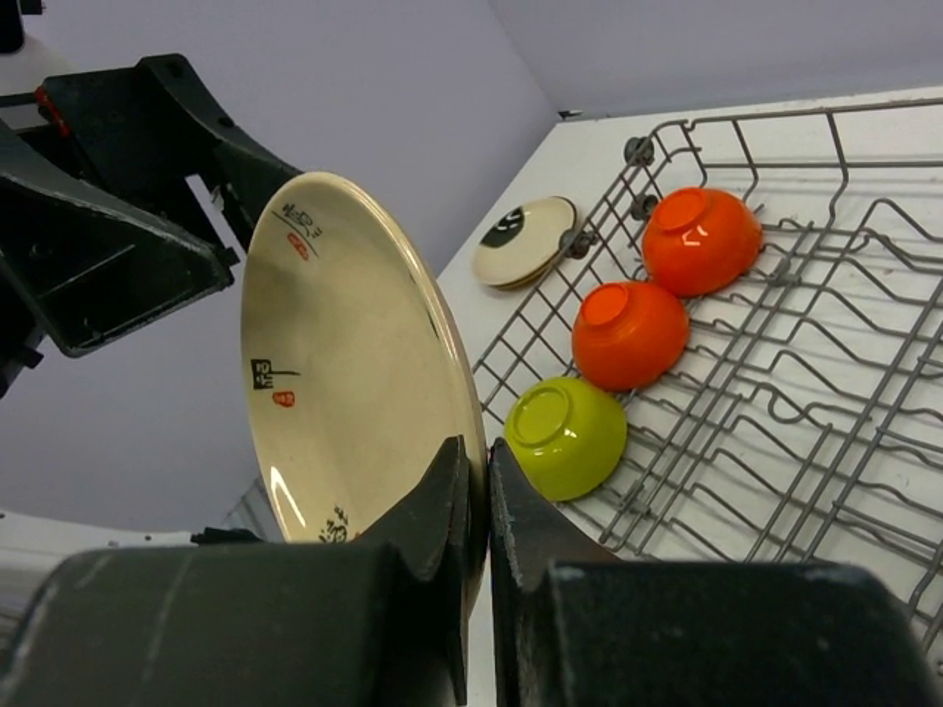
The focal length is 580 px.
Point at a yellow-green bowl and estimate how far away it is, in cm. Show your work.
Position in the image: (565, 427)
Opposite edges: (538, 383), (599, 484)
Span in pixels = √((599 − 538)² + (484 − 383)²) = 118 px
Physical span ≈ 10.0 cm
Distance = focal length × physical span ÷ span in pixels = 580 × 10.0 ÷ 118 = 49.2 cm
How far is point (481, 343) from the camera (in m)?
0.710
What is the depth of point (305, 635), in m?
0.032
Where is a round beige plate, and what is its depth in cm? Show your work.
Position in the image: (519, 246)
Opposite edges: (483, 282), (566, 199)
Span in pixels = √((566 − 483)² + (282 − 199)²) = 117 px
Physical span ≈ 15.0 cm
Distance = focal length × physical span ÷ span in pixels = 580 × 15.0 ÷ 117 = 74.4 cm
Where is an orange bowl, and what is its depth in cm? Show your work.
Position in the image: (702, 236)
Opposite edges: (675, 294), (726, 192)
Span in pixels = √((726 − 675)² + (294 − 192)²) = 114 px
Physical span ≈ 9.9 cm
Distance = focal length × physical span ÷ span in pixels = 580 × 9.9 ÷ 114 = 50.4 cm
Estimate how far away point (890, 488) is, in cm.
34.9
